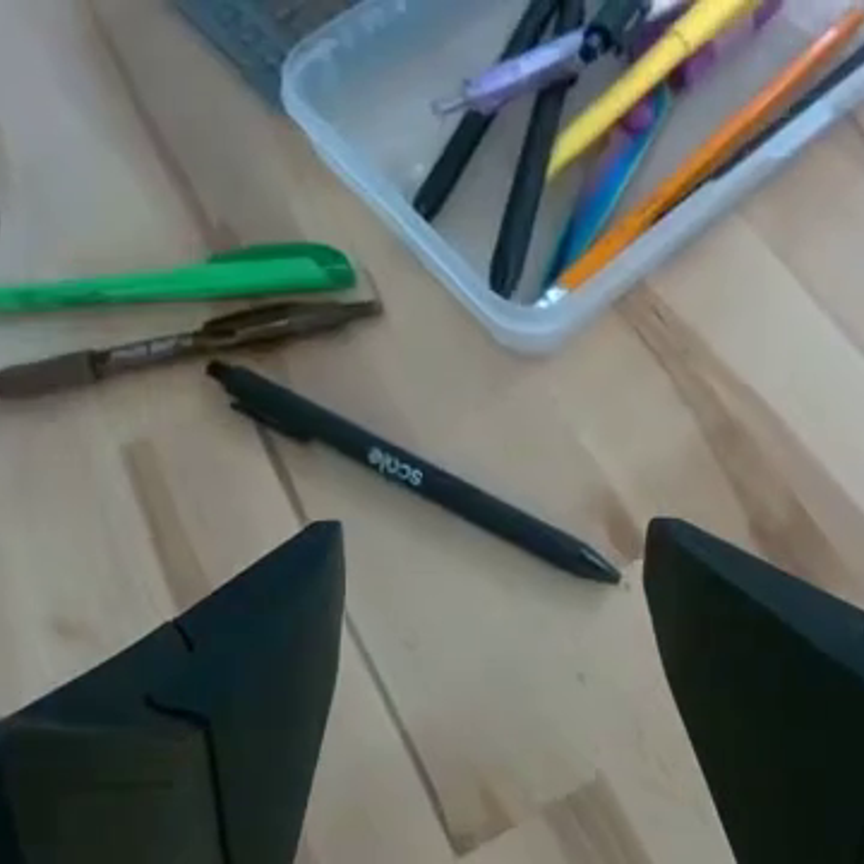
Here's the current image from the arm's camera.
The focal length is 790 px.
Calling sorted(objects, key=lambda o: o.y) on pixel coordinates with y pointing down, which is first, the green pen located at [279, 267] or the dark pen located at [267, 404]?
The green pen.
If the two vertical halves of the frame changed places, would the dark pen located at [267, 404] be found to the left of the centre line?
No.
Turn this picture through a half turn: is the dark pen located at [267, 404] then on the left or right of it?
Right.
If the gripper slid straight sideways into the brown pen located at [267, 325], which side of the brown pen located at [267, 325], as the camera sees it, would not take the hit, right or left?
Left.
